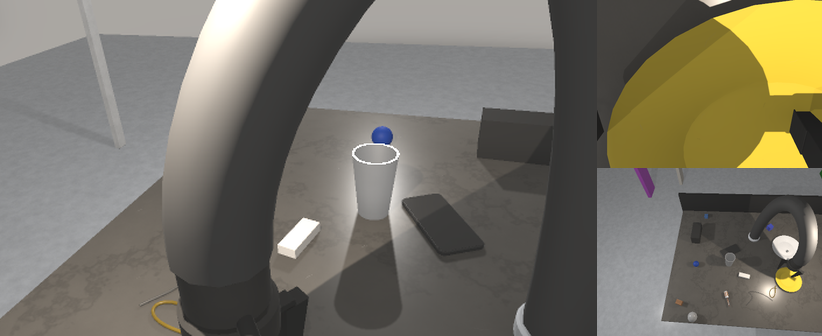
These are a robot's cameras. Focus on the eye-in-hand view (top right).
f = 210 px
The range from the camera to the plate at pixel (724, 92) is 9.9 cm.
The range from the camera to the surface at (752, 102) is 10.2 cm.
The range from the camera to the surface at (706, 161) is 12.2 cm.
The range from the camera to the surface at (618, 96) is 10.7 cm.
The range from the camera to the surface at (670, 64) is 8.2 cm.
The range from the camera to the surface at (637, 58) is 9.7 cm.
